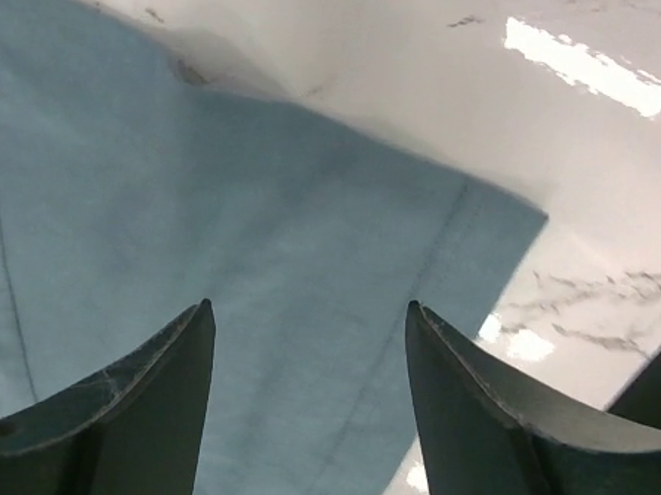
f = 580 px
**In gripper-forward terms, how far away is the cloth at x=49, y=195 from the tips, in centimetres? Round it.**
The approach-axis offset between the TCP and the cloth at x=49, y=195 is 7 centimetres.

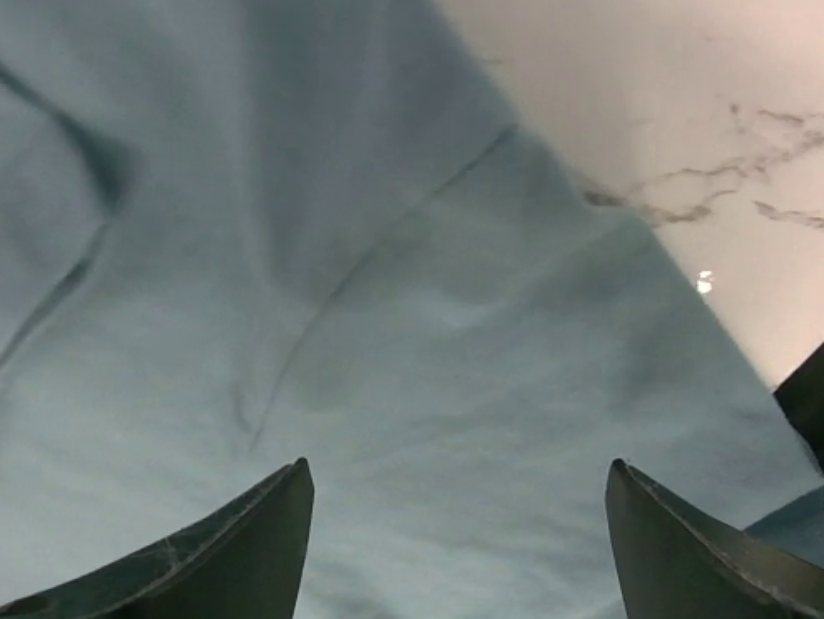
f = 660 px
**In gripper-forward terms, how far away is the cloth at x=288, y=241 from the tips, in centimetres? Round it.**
The approach-axis offset between the TCP and the cloth at x=288, y=241 is 4 centimetres.

